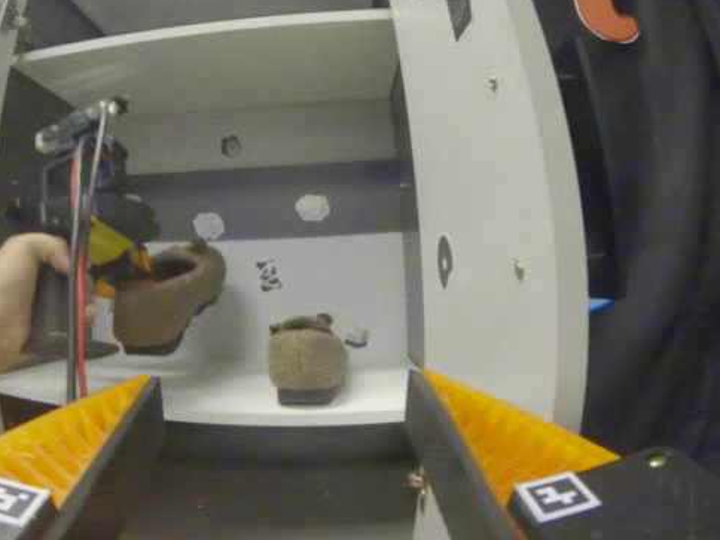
So how far away from us is point (435, 191) in this picture?
I'd say 363 mm.

What's the depth of point (516, 142) in this frame?
About 197 mm from the camera.

Distance of point (222, 330) from the lens?
Estimated at 713 mm.

How far apart are point (679, 209) and point (51, 366) in real space, point to point?
Roughly 1154 mm in a straight line.

Work out how far point (512, 95) is from the camera's viewpoint.
It's 193 mm away.

I'd like the distance from the camera to point (609, 479).
Around 82 mm.

Seen from the camera, which is farther off, point (51, 366) or point (679, 209)?
Point (679, 209) is further away.

